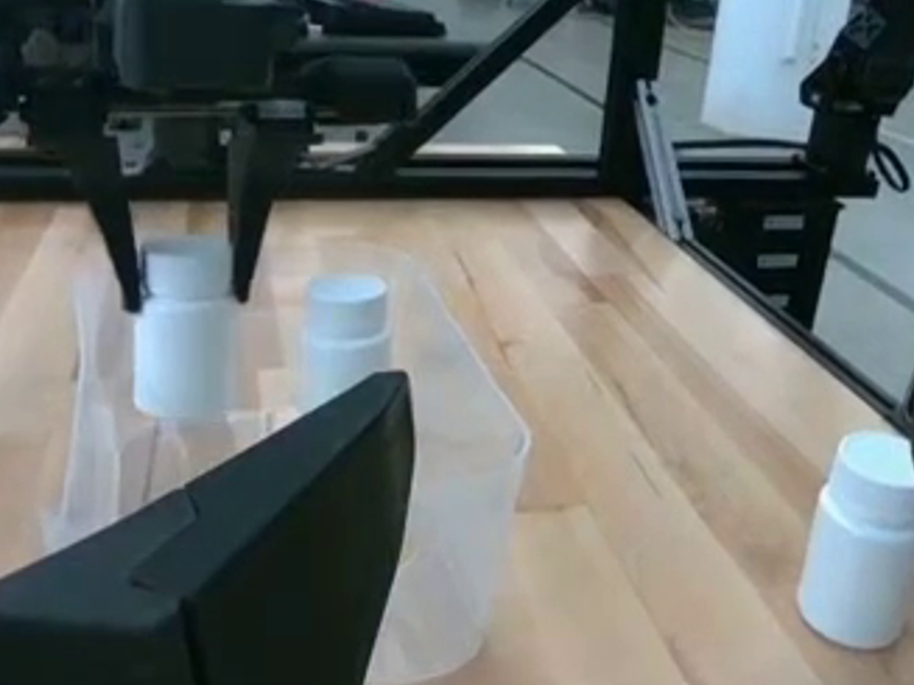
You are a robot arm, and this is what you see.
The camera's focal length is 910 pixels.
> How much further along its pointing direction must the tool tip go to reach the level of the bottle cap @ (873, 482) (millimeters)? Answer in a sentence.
Depth-wise, along the approach, the bottle cap @ (873, 482) lies in front of the fingers by 140 millimeters.
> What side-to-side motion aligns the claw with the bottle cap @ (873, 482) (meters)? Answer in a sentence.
To be in line with the bottle cap @ (873, 482), the fingertips should slide 0.077 meters right.
